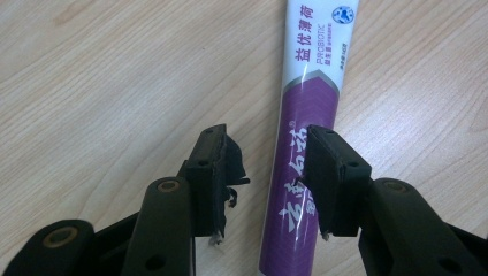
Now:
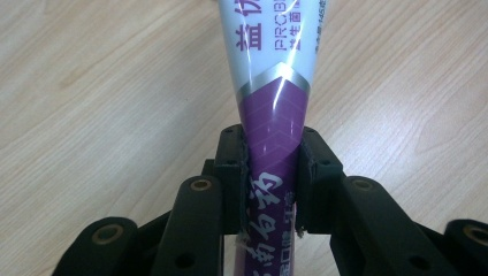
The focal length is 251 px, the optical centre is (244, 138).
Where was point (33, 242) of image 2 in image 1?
[21, 200]
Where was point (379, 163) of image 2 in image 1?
[425, 140]
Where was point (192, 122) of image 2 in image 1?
[208, 76]
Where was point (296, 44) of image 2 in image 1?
moved
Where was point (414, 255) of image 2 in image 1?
on the gripper
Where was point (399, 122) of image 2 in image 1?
[455, 93]
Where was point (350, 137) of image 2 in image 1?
[394, 107]
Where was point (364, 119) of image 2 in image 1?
[412, 86]
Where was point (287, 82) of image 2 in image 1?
moved
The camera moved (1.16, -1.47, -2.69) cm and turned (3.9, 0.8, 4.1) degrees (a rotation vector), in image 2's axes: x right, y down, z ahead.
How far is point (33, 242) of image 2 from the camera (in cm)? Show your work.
In image 1: (21, 200)
Lens distortion: small
Without the rotation = (21, 200) rotated by (-3.9, -0.8, -4.1) degrees = (15, 236)
Parallax in x = 15 − 33 = -18 px
Pixels from centre = 15 − 244 = -229 px
Depth = (focal length × move right − pixels from centre × move ahead) ÷ parallax = (251 × 1.16 − (-229) × (-2.69)) ÷ (-18) = (291.16 − 616.01) ÷ (-18) = -324.85 ÷ (-18) = 18.0 cm
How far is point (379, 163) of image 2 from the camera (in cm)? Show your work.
In image 1: (425, 140)
Lens distortion: small
Without the rotation = (425, 140) rotated by (-3.9, -0.8, -4.1) degrees = (420, 144)
Parallax in x = 420 − 379 = 41 px
Pixels from centre = 420 − 244 = 176 px
Depth = (focal length × move right − pixels from centre × move ahead) ÷ parallax = (251 × 1.16 − 176 × (-2.69)) ÷ 41 = (291.16 − (-473.44)) ÷ 41 = 764.6 ÷ 41 = 18.6 cm
